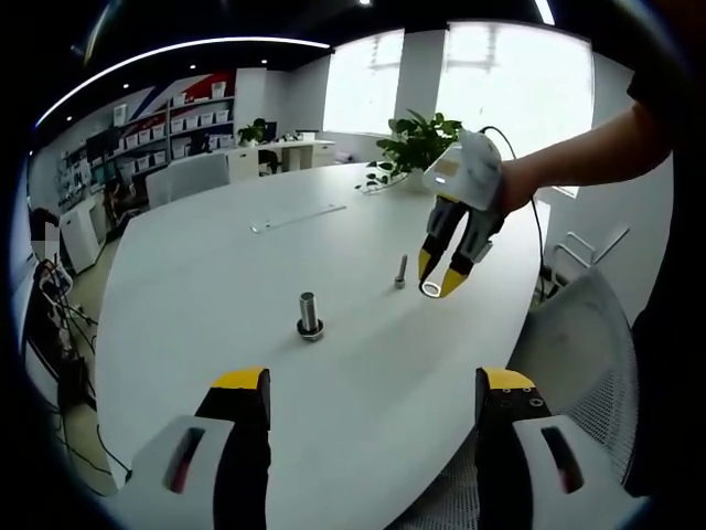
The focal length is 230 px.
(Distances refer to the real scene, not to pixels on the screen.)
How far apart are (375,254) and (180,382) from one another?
1.368ft

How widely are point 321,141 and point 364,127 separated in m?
0.758

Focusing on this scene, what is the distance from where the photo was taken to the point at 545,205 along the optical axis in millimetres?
1363

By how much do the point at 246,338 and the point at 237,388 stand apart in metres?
0.222

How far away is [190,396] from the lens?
0.603 ft

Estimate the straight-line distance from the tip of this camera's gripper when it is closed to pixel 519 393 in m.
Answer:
0.075

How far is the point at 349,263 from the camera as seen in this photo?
0.445m

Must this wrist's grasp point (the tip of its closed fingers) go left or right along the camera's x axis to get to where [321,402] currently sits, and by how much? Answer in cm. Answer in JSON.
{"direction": "left", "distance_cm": 5.1}

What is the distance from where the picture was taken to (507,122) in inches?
74.71

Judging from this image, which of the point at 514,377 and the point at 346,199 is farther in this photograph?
the point at 346,199

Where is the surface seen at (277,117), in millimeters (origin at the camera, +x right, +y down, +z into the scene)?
(-1925, -3302, 3999)

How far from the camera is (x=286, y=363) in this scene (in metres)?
0.253

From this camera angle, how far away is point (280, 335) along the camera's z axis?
28.7cm

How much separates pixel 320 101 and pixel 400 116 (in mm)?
1854

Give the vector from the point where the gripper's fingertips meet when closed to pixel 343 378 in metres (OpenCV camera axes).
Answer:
(-0.030, 0.064, 0.131)

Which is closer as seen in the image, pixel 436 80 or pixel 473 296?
pixel 473 296

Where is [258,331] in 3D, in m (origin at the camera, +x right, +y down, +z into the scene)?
(-0.146, 0.083, 0.286)

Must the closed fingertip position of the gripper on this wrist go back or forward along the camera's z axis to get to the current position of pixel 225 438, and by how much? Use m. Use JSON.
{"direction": "back", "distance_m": 0.066}

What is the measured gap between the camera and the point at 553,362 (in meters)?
0.229

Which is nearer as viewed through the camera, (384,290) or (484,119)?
(384,290)

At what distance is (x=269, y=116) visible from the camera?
3858 millimetres

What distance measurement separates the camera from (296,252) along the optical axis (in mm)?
461

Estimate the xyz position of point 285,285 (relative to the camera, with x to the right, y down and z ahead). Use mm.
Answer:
(-135, 25, 373)

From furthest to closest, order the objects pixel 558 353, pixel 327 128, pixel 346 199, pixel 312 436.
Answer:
1. pixel 327 128
2. pixel 346 199
3. pixel 558 353
4. pixel 312 436

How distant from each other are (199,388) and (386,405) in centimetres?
22.1

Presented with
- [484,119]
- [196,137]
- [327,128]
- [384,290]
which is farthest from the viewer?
[327,128]

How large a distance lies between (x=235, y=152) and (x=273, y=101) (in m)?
2.969
